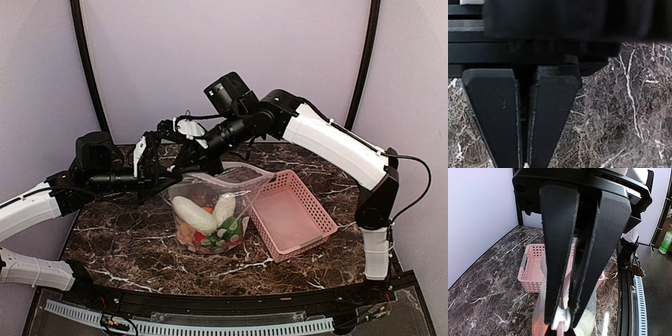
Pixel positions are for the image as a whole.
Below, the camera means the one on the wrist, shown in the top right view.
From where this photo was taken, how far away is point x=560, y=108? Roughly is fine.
98 millimetres
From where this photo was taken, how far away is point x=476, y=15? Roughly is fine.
88 millimetres
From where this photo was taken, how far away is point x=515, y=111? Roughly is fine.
93 millimetres
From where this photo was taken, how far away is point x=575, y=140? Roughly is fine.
442 millimetres
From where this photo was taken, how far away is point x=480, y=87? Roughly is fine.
87 millimetres
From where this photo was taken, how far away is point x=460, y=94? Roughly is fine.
420 millimetres
